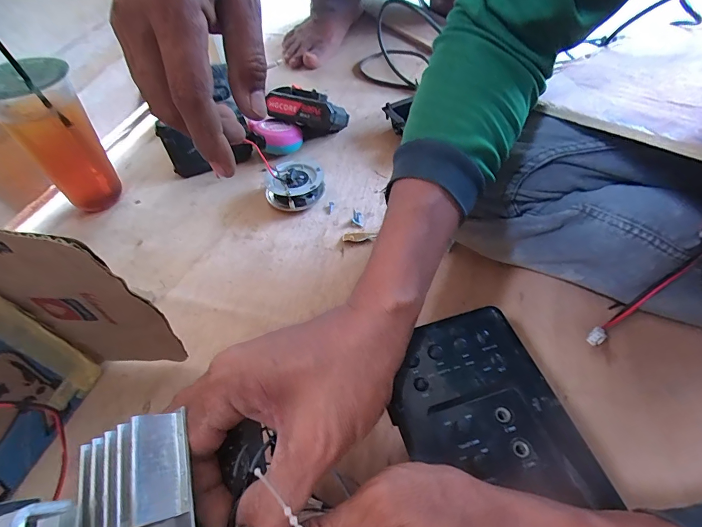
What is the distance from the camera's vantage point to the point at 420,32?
2.412 ft

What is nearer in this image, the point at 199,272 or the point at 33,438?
the point at 33,438

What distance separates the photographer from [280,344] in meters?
0.19

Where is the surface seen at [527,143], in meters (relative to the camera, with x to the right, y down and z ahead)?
(0.147, -0.100, 0.320)

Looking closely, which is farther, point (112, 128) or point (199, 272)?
point (112, 128)

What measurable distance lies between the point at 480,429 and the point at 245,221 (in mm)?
331

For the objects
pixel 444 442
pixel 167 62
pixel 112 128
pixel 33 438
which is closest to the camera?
pixel 167 62

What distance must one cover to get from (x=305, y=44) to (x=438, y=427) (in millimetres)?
686

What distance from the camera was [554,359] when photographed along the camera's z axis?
337 mm

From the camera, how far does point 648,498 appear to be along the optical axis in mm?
271

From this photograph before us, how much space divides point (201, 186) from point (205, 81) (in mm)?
309

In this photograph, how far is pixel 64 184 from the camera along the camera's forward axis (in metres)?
0.45

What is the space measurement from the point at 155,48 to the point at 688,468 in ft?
1.46

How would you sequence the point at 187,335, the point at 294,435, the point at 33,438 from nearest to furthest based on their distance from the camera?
1. the point at 294,435
2. the point at 33,438
3. the point at 187,335

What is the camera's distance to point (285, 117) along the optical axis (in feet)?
1.71

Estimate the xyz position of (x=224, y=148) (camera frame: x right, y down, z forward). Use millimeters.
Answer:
(-78, -71, 238)

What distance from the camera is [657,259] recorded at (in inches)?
12.61

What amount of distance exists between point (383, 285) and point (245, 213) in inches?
11.65

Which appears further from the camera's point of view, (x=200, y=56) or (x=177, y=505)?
(x=200, y=56)

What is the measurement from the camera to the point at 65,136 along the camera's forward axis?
1.327 ft

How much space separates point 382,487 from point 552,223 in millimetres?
257

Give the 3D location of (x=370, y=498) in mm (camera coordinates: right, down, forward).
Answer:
(8, 100, 164)

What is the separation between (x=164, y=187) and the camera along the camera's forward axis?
0.51 metres
